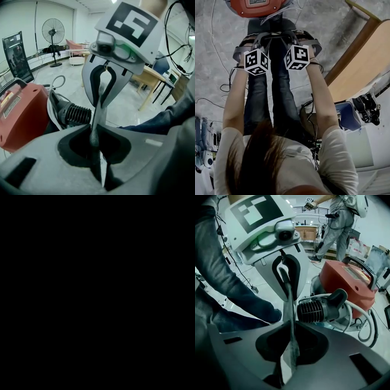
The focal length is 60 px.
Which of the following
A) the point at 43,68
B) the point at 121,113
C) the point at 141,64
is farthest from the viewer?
the point at 43,68

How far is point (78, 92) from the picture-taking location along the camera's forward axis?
756 millimetres

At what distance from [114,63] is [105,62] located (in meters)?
0.018

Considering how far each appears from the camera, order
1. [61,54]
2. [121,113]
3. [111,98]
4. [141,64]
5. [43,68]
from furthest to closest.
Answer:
[61,54] → [43,68] → [121,113] → [111,98] → [141,64]

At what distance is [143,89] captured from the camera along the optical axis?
1109 millimetres

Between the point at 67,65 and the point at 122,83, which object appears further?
the point at 67,65

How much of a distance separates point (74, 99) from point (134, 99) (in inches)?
34.53

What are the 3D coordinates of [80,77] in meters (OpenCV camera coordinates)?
(-0.326, -0.374, 1.020)

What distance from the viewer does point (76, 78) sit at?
981 millimetres

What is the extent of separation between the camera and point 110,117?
0.584m

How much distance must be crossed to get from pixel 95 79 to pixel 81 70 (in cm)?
135.2

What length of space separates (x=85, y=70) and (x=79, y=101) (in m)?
0.583

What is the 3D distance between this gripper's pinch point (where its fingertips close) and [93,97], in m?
0.056

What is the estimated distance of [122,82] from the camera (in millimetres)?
110

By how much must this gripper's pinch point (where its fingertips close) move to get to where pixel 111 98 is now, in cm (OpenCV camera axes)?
(3.2, -4.9, 1.7)

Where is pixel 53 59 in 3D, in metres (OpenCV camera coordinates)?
(-1.707, -1.488, 1.603)

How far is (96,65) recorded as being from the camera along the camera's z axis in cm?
10.7

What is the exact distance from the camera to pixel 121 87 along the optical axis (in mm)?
115

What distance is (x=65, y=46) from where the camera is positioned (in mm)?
1984

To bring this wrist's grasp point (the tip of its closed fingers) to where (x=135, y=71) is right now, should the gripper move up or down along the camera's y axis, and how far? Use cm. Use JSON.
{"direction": "up", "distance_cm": 9.9}

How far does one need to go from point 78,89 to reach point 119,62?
0.771m

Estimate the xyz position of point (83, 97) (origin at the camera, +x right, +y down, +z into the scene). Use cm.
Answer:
(-17.0, 0.3, 70.6)

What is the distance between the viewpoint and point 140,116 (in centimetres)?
62.6

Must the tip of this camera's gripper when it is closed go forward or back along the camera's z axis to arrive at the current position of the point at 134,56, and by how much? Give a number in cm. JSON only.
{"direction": "back", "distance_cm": 2.9}

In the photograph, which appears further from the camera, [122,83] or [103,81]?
[103,81]

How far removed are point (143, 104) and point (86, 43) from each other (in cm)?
381.0

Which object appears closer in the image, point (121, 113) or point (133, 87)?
point (121, 113)
